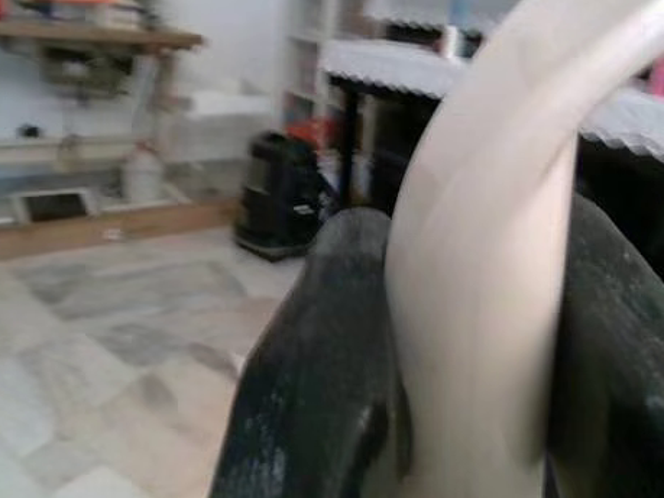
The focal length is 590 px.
So is pixel 426,395 further from the camera than 0.17 m, would you say? No
So is pixel 522,377 further from the camera than 0.041 m, would you say? Yes
So is pixel 73,417 further from the camera than 0.6 m, would you say? Yes
